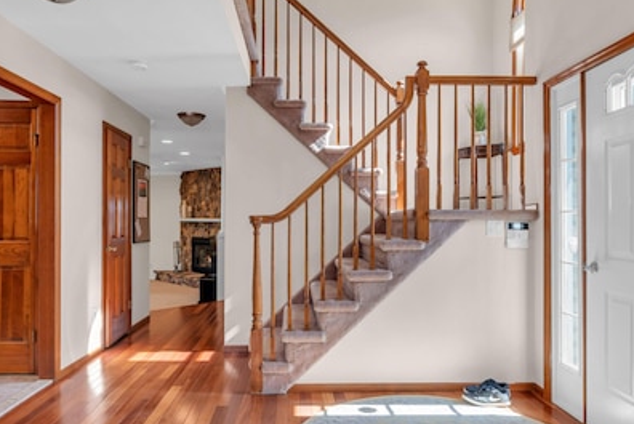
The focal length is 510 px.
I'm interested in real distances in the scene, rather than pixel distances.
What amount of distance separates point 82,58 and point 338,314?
2.61 metres

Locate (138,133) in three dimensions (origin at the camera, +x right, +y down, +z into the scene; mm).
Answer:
(-1966, -857, 5528)

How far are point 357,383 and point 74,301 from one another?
7.51 feet

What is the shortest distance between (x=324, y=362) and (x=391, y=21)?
3538mm

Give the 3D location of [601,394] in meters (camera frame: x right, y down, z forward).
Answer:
(1.53, 0.99, 2.79)

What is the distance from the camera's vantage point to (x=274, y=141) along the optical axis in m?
4.40

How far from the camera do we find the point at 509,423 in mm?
2952

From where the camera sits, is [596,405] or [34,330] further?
[34,330]

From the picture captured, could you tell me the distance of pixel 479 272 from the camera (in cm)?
353

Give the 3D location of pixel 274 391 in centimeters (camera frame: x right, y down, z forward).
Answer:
(-29, 121, 340)

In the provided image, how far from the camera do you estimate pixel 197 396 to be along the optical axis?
335cm

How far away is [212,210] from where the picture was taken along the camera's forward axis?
10785 mm

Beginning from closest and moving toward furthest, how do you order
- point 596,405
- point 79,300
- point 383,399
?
1. point 596,405
2. point 383,399
3. point 79,300

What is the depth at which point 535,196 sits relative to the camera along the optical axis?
352cm

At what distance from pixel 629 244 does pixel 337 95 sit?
279 cm

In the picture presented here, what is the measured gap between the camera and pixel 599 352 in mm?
2813

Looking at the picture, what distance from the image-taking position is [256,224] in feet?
11.2

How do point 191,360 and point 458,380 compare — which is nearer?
point 458,380

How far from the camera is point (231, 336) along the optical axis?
4382mm

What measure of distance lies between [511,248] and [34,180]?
3.43 m

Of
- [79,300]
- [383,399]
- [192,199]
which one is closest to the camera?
[383,399]

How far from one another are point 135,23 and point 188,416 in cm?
237

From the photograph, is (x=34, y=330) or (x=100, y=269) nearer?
(x=34, y=330)
